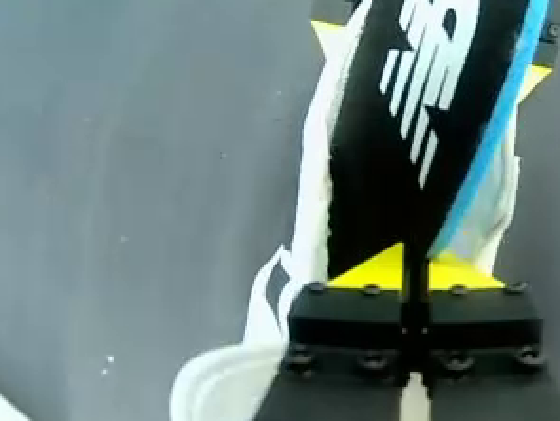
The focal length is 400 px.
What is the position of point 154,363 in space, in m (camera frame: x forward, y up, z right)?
(0.243, -0.103, -0.088)

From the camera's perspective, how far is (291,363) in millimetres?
78

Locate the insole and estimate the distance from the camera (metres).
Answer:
(429, 57), 0.094 metres

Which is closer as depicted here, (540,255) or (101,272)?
(540,255)

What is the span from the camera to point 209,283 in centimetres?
23.7

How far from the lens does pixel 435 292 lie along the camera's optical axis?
0.08 metres

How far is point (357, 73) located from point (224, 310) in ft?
0.52

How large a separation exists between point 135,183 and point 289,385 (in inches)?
8.32

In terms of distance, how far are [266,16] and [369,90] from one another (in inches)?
5.94

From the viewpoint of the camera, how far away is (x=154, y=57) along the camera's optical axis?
263 millimetres

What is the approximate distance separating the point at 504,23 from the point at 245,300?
0.20m

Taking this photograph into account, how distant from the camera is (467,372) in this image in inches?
2.67

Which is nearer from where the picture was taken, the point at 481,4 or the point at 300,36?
the point at 481,4

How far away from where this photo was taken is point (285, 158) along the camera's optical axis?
0.23 meters

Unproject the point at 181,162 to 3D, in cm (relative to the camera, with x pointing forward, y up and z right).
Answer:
(24.9, 2.7, -6.3)

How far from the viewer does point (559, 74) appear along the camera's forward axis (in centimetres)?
19.4

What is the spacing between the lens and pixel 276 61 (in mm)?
240

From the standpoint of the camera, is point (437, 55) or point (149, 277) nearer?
point (437, 55)
